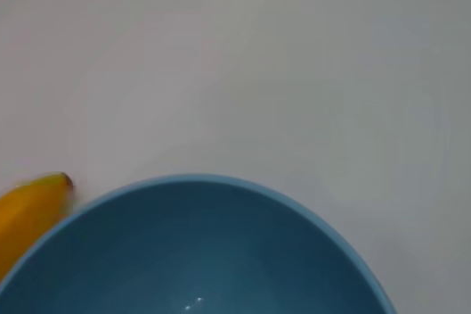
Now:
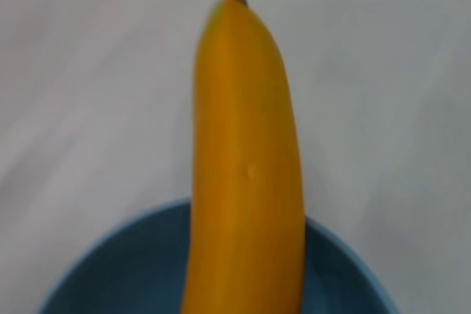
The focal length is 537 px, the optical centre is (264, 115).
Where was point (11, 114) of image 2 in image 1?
out of view
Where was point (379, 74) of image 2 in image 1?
[265, 151]
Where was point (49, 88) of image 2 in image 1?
out of view
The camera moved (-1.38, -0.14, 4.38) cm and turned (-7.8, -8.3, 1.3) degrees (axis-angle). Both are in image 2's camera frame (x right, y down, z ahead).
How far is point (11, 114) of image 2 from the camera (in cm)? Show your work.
Same point in image 1: out of view, so can't triangulate
Estimated depth ≈ 34.9 cm
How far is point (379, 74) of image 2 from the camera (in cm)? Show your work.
Same point in image 1: (265, 151)
Lens distortion: small
With the camera's turn undone = (265, 151) rotated by (7.8, 8.3, -1.3) degrees = (343, 77)
Disparity in x = 343 − 379 = -36 px
Pixels from centre = 343 − 264 = 79 px
Depth = (focal length × move right − pixels from centre × move ahead) / disparity = (537 × (-1.38) − 79 × 4.38) / (-36) = (-741.06 − 346.02) / (-36) = -1087.08 / (-36) = 30.2 cm
